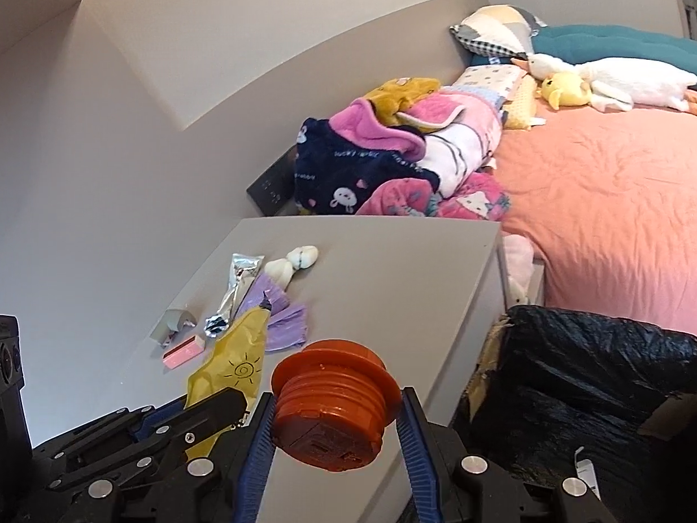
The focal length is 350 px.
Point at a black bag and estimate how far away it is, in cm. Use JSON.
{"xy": [619, 385], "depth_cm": 31.9}
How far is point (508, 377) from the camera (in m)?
0.43
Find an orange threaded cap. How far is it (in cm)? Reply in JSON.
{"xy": [329, 414], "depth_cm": 9.5}
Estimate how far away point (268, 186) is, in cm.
67.7
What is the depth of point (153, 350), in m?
0.51
